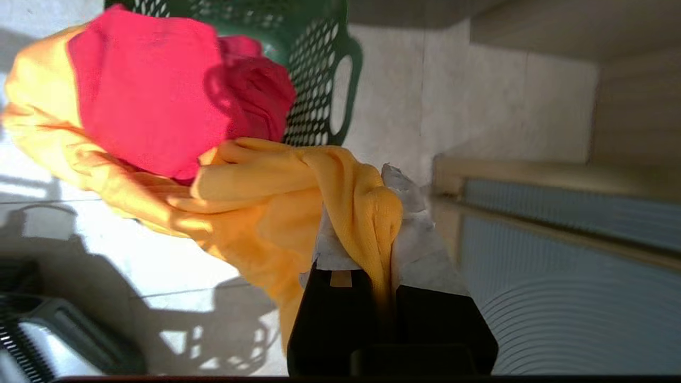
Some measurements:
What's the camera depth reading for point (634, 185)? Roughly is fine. 47 cm
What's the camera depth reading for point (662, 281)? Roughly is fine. 45 cm
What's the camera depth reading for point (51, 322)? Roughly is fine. 46 cm
